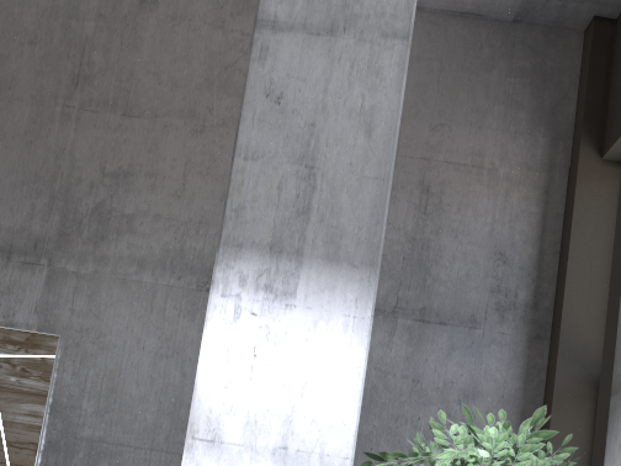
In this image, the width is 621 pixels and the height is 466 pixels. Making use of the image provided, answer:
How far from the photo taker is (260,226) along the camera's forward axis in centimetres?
273

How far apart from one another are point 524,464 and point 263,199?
3.04 feet

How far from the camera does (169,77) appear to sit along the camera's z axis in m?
6.57

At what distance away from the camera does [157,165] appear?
21.0 feet

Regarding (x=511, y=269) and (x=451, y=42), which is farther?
(x=451, y=42)

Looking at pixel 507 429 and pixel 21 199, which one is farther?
pixel 21 199

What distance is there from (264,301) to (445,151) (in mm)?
4001

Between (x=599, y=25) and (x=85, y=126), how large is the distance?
302 centimetres

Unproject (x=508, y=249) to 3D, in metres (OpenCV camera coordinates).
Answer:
(1.12, 0.11, 6.35)

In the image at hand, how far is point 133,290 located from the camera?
616cm

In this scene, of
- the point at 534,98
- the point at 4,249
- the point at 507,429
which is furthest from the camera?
the point at 534,98

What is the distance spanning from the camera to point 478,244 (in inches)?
250

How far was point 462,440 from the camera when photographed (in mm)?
2681

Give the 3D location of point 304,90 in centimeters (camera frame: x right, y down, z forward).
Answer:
(-2, -36, 284)

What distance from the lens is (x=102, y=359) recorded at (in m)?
6.02

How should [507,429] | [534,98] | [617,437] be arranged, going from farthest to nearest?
[534,98] → [617,437] → [507,429]

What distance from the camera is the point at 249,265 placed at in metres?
2.69

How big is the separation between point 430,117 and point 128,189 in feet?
5.95

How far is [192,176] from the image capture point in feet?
21.0

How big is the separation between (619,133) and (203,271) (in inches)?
93.5

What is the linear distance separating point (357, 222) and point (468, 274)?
3.64 meters

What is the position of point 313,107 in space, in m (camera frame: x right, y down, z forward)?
(0.00, -0.31, 2.83)
